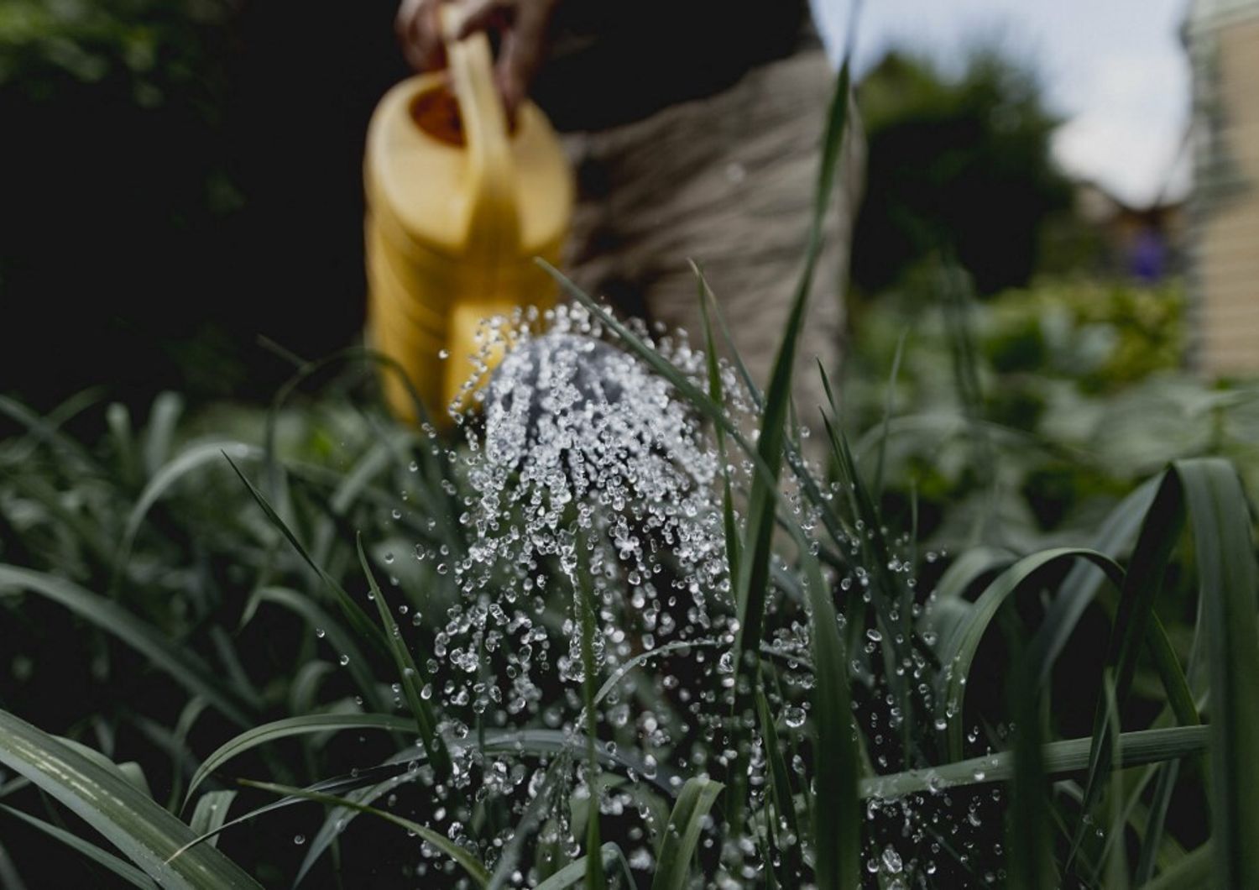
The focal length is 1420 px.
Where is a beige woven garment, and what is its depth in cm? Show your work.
Position in the image: (724, 217)
Endpoints: (667, 111), (818, 443)
Apparent size = sqrt((818 - 667)**2 + (443 - 111)**2) = 365 px
Physical size ~ 35.6 cm
Distance = focal length * physical size / apparent size = 1420 * 35.6 / 365 = 138.5 cm
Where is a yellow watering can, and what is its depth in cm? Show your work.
Position in the image: (455, 221)
Endpoints: (432, 417), (481, 35)
Apparent size = sqrt((481 - 432)**2 + (417 - 35)**2) = 385 px
Physical size ~ 34.3 cm
Distance = focal length * physical size / apparent size = 1420 * 34.3 / 385 = 126.5 cm
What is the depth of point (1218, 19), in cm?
190.6
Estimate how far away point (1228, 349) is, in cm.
189.8
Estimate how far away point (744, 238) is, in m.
1.38
